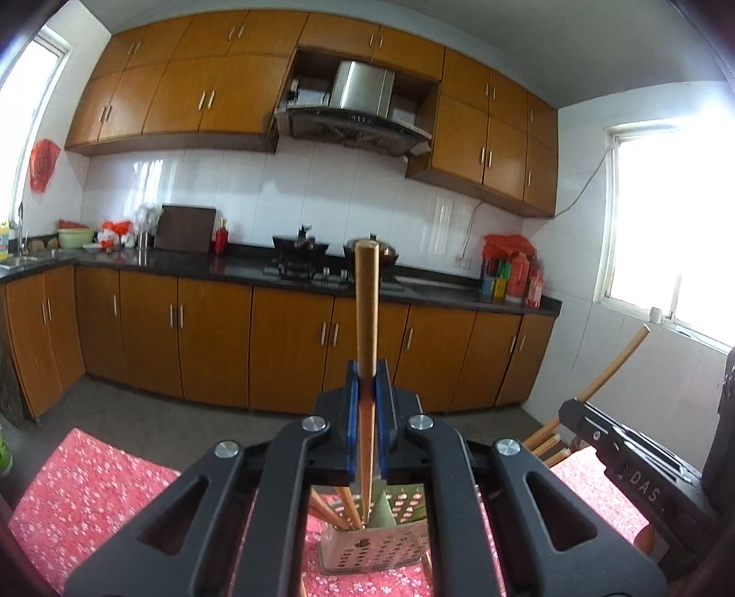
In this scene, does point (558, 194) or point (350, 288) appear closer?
point (350, 288)

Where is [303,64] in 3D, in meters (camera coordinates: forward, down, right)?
(1.307, -1.513, -0.405)

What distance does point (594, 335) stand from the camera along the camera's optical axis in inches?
53.46

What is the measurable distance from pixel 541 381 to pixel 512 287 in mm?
742

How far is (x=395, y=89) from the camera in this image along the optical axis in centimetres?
155.9

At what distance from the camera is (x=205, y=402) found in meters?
1.274

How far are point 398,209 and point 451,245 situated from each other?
0.491 metres

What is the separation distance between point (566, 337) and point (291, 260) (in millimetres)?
1840

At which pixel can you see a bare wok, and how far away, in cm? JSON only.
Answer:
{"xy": [301, 248], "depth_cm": 136.9}

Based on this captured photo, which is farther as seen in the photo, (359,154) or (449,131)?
(359,154)

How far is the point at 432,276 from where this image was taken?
200.3 centimetres

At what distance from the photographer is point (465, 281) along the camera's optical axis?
207.2 centimetres

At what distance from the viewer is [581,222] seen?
1.507 metres

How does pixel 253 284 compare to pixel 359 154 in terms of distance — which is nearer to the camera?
pixel 253 284

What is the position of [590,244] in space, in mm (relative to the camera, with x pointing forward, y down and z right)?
(1439, -370, 1509)

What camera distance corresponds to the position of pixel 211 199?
155.8 centimetres

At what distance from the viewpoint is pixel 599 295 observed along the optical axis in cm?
139.2

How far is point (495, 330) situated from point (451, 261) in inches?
26.57

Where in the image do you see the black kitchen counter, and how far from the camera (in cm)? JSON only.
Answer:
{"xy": [229, 269], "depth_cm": 127.0}
